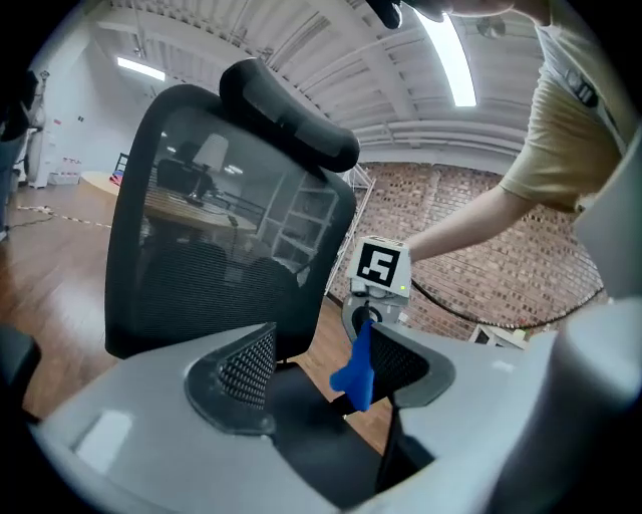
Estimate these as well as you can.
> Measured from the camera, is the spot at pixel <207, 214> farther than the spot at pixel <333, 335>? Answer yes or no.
no
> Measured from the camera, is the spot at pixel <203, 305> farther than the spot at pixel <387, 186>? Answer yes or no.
no
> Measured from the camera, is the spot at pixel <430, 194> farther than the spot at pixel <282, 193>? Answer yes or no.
yes
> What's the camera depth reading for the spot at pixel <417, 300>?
That's 1.51 metres.
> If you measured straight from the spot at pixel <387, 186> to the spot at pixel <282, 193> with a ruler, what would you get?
Around 2.24 metres, point to point.
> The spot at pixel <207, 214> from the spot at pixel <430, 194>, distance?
My estimate is 2.20 metres.
